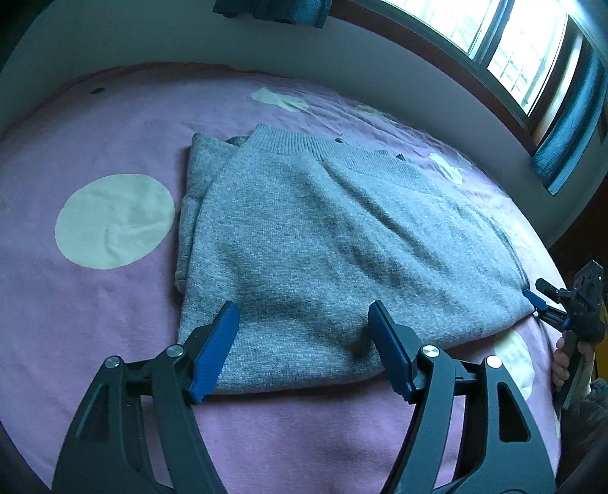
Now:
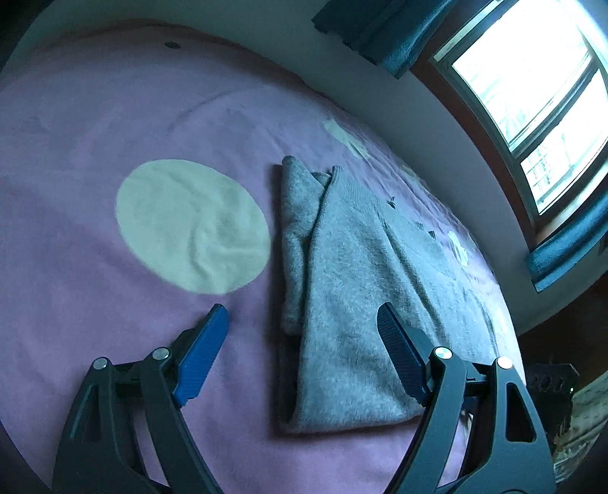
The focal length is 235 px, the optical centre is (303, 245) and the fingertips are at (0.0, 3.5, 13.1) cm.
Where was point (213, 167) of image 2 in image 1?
[127, 172]
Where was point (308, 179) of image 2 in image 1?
[217, 146]
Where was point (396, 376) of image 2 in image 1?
[337, 321]
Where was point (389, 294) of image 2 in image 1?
[323, 223]
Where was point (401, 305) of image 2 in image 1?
[342, 231]
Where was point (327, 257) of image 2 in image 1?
[227, 208]
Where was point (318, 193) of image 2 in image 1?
[230, 154]
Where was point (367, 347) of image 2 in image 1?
[279, 292]
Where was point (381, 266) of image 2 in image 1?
[309, 197]
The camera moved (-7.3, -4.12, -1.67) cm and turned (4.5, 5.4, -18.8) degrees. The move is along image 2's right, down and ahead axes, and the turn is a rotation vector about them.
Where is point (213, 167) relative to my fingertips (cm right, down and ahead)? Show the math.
In image 1: (127, 172)
Lens distortion: too large to triangulate
Depth ≈ 16.6 cm
Right of the camera ≈ -7.0 cm
Down from the camera ≈ -6.1 cm
From the fingertips = (right, down, depth) - fingertips = (-7.0, -6.1, 16.6) - (0.0, 3.5, 13.1) = (-7.0, -9.6, 3.5) cm
Would the fingertips close on that exact spot? no
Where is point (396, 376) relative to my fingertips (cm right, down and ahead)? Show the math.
In image 1: (337, 321)
Lens distortion: too large to triangulate
Depth ≈ 13.8 cm
Right of the camera ≈ 6.6 cm
Down from the camera ≈ 9.3 cm
From the fingertips = (right, down, depth) - fingertips = (6.6, 9.3, 13.8) - (0.0, 3.5, 13.1) = (6.6, 5.8, 0.7) cm
Would the fingertips close on that exact spot? no
